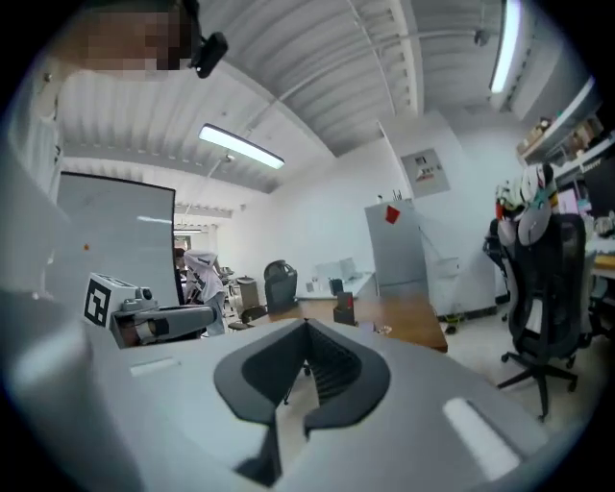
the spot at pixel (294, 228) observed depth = 276.6cm
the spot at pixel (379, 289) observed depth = 142.0cm
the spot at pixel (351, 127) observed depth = 186.0cm
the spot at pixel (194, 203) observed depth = 294.4cm
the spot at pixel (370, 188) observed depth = 201.2cm
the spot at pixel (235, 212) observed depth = 389.9cm
